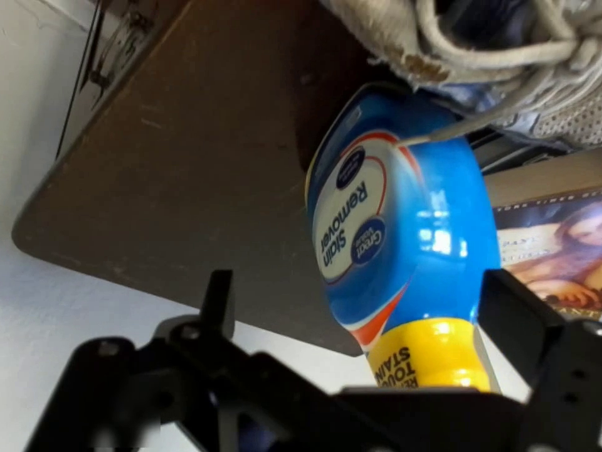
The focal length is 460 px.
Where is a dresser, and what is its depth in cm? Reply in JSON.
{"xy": [168, 195], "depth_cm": 35.4}
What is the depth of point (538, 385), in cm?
8.9
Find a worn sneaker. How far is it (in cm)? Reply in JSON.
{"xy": [527, 69], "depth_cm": 16.4}
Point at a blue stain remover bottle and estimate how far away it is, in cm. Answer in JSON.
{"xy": [413, 233], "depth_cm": 21.5}
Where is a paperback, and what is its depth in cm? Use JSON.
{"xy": [589, 245], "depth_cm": 35.0}
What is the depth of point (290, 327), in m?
0.578
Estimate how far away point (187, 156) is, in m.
0.322
